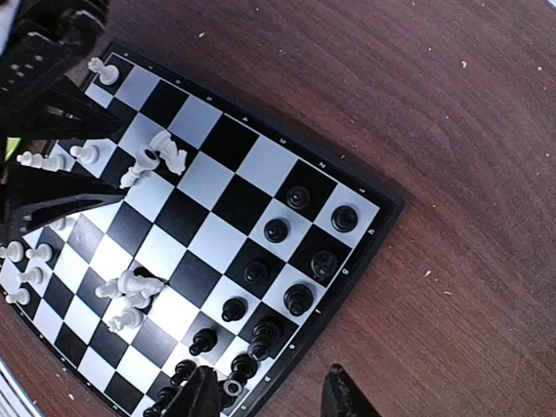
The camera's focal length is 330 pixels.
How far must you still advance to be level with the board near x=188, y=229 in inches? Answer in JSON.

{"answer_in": 6}

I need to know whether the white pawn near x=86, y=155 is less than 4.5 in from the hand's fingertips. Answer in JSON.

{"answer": false}

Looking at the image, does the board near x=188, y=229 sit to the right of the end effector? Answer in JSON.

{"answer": false}

